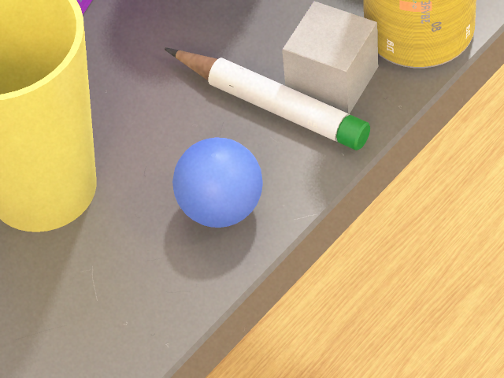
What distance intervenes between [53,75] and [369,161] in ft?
0.552

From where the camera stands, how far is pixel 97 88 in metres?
0.813

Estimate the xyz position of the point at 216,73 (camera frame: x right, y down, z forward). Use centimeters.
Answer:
(-1.7, -5.4, 79.7)

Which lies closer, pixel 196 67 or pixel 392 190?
pixel 196 67

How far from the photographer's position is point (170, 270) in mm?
748

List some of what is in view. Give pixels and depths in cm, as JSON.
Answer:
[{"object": "marker", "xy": [278, 98], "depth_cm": 78.4}]

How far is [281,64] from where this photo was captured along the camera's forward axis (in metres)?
0.813

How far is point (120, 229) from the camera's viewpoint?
2.503ft

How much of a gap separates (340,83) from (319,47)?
19mm

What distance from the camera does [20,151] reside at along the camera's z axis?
0.707 m

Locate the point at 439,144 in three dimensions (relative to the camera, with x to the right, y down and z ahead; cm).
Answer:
(17.6, -4.2, 158.9)

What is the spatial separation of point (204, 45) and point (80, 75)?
5.31 inches

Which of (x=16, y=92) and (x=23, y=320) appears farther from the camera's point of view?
(x=23, y=320)

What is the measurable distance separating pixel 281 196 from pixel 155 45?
0.112m

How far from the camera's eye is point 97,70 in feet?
2.689

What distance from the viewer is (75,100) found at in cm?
70.4

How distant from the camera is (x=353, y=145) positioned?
0.771 metres
